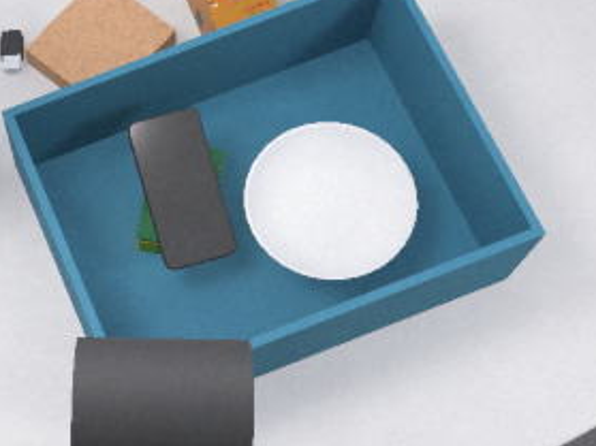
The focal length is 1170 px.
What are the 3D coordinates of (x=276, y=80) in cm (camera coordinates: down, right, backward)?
(-14.8, -2.4, -124.7)

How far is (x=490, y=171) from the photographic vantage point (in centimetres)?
112.1

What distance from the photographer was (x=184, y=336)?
113.0 centimetres

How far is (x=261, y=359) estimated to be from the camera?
1065mm

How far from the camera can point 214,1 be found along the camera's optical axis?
3.925ft

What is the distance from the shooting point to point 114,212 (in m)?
1.171

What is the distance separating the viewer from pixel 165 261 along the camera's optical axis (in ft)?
3.644

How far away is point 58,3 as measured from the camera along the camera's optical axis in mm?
1258

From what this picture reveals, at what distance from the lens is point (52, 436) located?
1.080 metres

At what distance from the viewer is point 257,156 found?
121.1 cm
